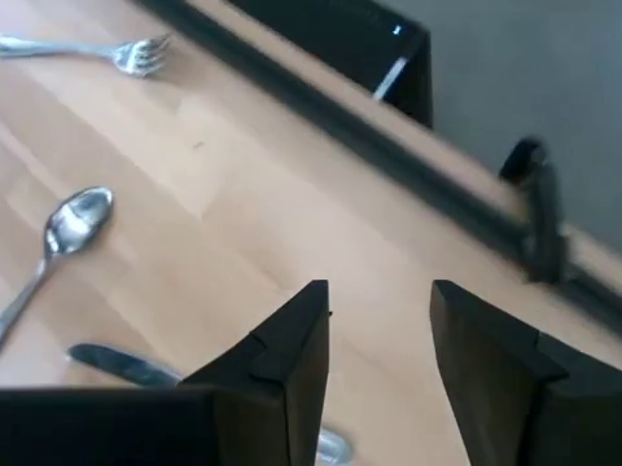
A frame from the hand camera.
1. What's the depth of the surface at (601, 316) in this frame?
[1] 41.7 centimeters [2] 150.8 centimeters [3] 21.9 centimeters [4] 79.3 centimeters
3
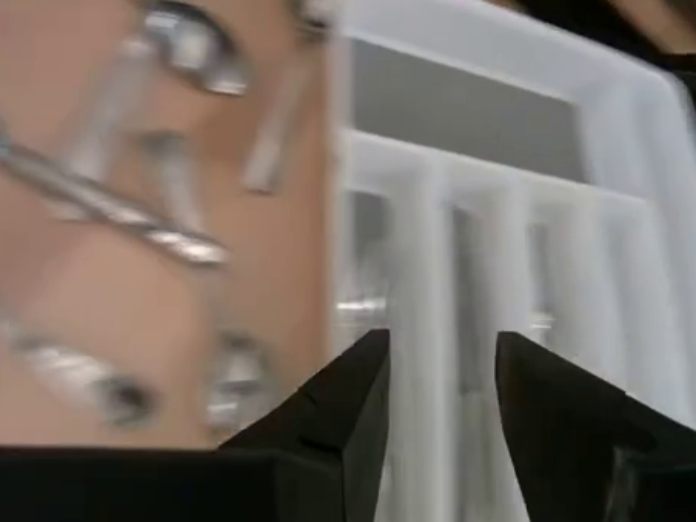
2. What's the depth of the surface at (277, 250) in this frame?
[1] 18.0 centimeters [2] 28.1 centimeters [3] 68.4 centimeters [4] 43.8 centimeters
2
